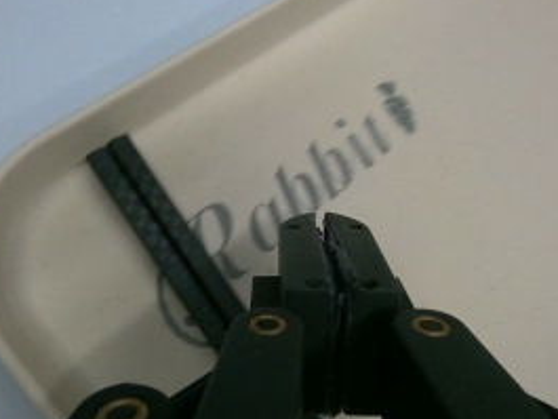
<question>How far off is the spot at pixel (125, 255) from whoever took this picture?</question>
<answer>117 millimeters</answer>
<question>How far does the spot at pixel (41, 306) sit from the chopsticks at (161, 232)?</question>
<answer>33 millimeters</answer>
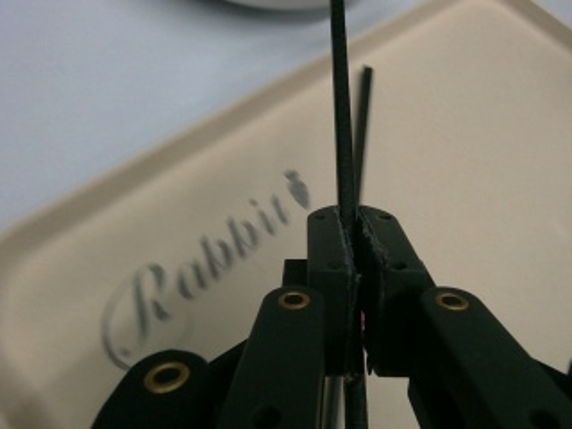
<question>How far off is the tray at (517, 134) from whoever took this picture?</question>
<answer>222 millimeters</answer>
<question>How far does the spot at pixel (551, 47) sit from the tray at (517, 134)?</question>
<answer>111 millimeters</answer>
